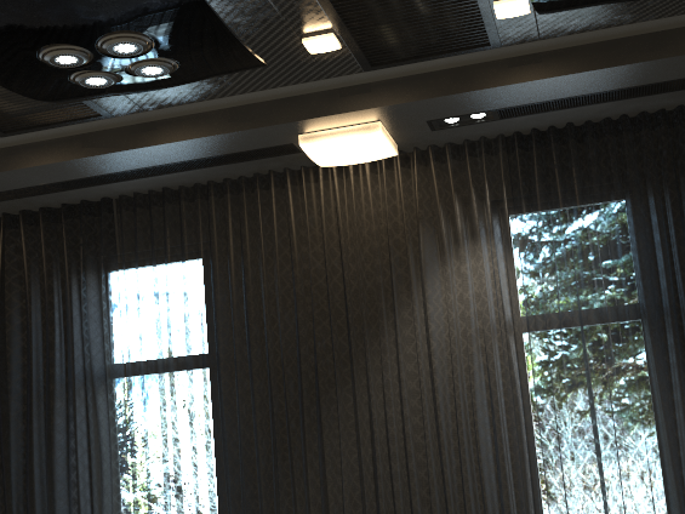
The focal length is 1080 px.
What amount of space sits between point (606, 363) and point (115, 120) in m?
3.22

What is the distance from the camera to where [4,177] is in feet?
22.0

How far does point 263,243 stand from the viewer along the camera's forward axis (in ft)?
22.5

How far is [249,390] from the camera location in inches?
268

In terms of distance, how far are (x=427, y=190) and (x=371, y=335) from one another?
3.16 ft

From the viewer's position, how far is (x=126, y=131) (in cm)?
643

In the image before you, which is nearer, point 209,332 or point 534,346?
point 534,346

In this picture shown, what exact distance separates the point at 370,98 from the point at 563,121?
1300mm

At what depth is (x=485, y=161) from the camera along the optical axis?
659 cm

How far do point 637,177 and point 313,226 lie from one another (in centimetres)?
199

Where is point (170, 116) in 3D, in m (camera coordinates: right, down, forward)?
(-1.02, -0.83, 6.35)

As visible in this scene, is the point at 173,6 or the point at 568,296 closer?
the point at 173,6

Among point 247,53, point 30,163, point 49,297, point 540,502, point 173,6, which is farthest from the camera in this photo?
point 49,297

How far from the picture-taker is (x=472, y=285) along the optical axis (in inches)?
258

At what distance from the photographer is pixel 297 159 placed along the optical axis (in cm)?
688

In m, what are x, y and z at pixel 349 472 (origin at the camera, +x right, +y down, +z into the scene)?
(0.04, 1.30, 6.48)

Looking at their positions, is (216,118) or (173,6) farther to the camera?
(216,118)

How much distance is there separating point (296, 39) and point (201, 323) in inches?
86.3

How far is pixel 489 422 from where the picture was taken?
253 inches

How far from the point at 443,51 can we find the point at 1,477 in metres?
4.02

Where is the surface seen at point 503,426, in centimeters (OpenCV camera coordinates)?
(95, 100, 635)

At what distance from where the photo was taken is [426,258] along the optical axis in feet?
21.5

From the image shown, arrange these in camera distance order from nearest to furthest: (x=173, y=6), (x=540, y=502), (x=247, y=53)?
(x=173, y=6), (x=247, y=53), (x=540, y=502)
